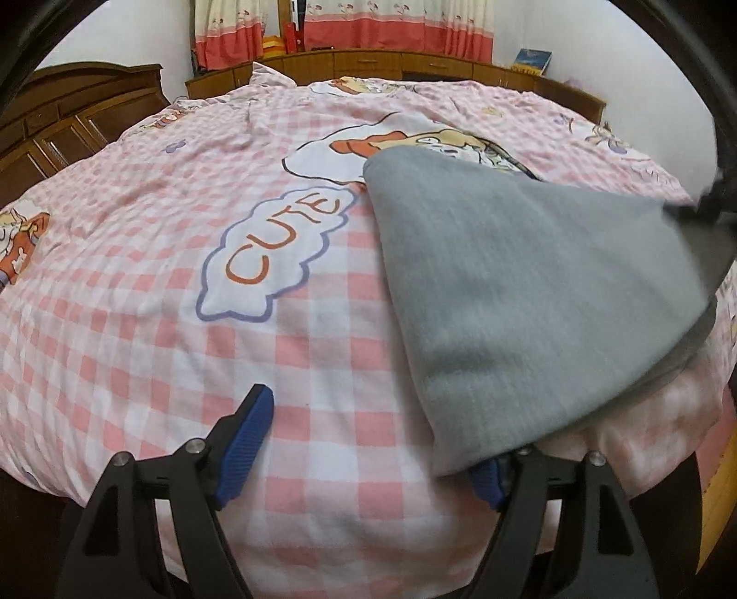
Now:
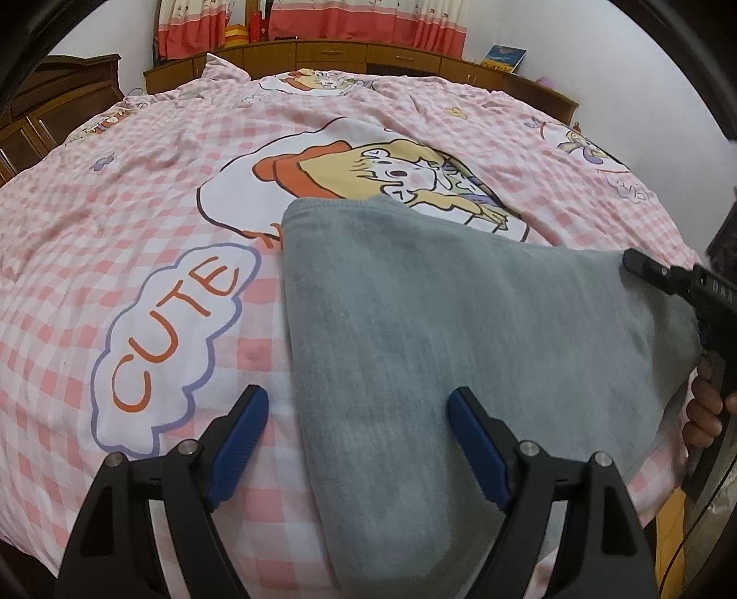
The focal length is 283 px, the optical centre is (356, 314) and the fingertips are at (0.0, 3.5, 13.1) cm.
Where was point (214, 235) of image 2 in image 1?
[311, 183]
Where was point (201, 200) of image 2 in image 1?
[287, 166]
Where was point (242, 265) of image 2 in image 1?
[341, 198]
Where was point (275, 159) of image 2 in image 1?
[347, 141]
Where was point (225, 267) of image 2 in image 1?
[326, 199]
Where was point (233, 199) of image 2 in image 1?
[318, 163]
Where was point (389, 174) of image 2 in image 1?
[443, 152]
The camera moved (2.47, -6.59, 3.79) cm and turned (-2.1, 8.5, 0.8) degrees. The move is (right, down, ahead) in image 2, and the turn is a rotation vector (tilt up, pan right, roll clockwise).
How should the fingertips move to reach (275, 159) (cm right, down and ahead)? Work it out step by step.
Match in image 1: (347, 141)
Lens distortion: too large to triangulate
Depth by eye ≈ 25.3 cm
Right of the camera ≈ -8.4 cm
Down from the camera ≈ -16.0 cm
Offset = (right, down, depth) − fingertips = (-8.4, -16.0, 25.3) − (0.0, 3.5, 13.1) = (-8.4, -19.5, 12.2) cm
Would the fingertips close on that exact spot? no
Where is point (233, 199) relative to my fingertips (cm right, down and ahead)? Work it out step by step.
Match in image 1: (318, 163)
Lens distortion: too large to triangulate
Depth by eye ≈ 20.6 cm
Right of the camera ≈ -10.3 cm
Down from the camera ≈ -9.5 cm
Offset = (right, down, depth) − fingertips = (-10.3, -9.5, 20.6) − (0.0, 3.5, 13.1) = (-10.3, -13.0, 7.5) cm
Would the fingertips close on that exact spot? no
